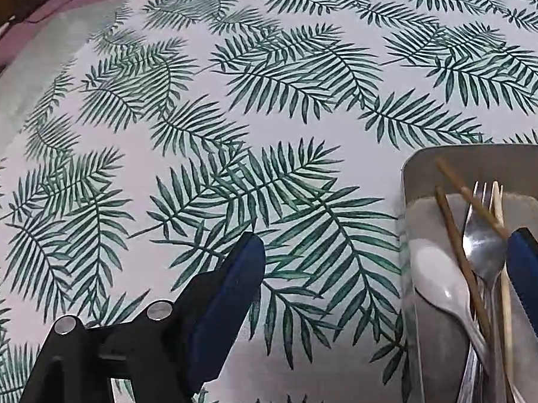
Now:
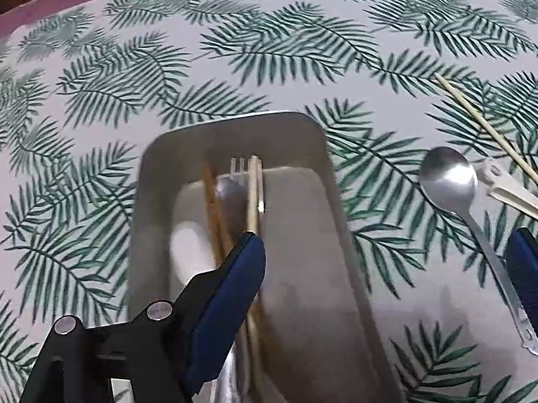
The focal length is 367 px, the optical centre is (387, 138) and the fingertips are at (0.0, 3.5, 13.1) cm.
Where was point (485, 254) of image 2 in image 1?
out of view
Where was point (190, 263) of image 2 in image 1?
[443, 285]
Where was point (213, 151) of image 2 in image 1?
[467, 173]
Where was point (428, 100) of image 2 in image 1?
out of view
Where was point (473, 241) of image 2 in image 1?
out of view
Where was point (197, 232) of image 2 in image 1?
[443, 252]
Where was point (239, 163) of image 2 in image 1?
[482, 187]
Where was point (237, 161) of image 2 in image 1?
[480, 184]
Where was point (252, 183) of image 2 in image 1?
[497, 208]
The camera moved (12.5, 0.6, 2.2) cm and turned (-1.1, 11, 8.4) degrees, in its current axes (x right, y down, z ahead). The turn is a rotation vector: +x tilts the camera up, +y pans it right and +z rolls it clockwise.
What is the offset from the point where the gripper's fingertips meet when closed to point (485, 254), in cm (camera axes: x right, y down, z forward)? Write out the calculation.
Match in image 1: out of view, so can't triangulate
Depth by eye ≈ 23.0 cm
Right of the camera ≈ 6.6 cm
Down from the camera ≈ 7.7 cm
Offset = (right, down, depth) − fingertips = (6.6, 7.7, 23.0) − (0.0, 3.5, 13.1) = (6.6, 4.2, 9.9) cm
Would the fingertips close on that exact spot? no
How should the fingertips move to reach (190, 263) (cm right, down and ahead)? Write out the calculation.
Match in image 1: (443, 285)
Lens distortion: too large to triangulate
Depth by eye ≈ 19.0 cm
Right of the camera ≈ -11.9 cm
Down from the camera ≈ 7.6 cm
Offset = (right, down, depth) − fingertips = (-11.9, 7.6, 19.0) − (0.0, 3.5, 13.1) = (-11.9, 4.1, 5.9) cm
Would the fingertips close on that exact spot? no
